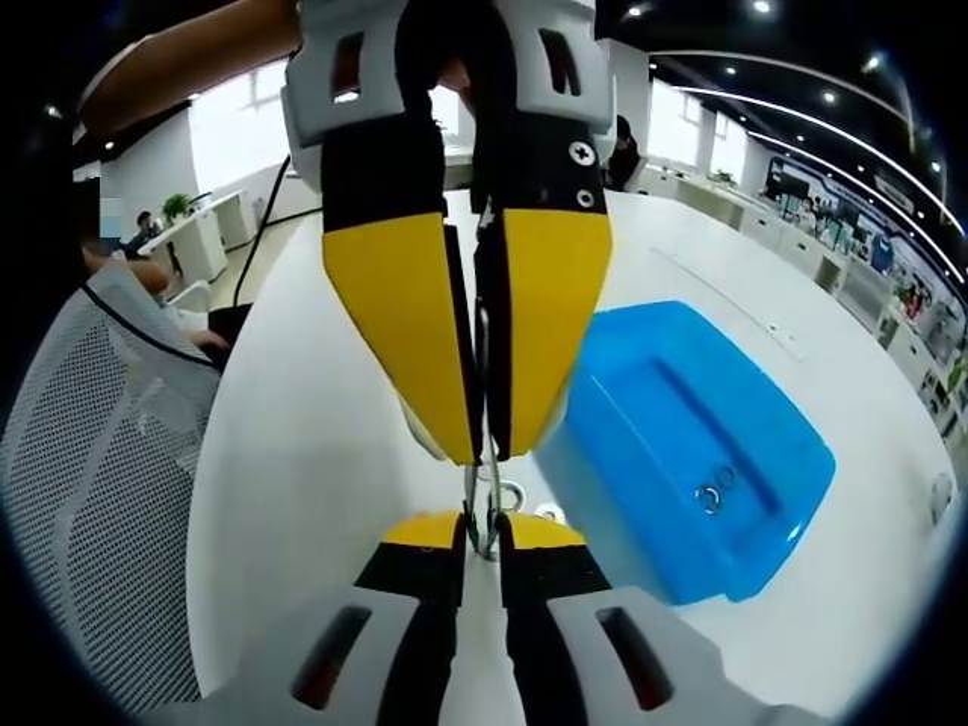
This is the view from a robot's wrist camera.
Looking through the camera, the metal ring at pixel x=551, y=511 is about 14.8 centimetres away.
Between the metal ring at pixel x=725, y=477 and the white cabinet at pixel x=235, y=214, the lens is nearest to the metal ring.
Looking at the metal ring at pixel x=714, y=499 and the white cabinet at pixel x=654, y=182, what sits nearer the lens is the metal ring.
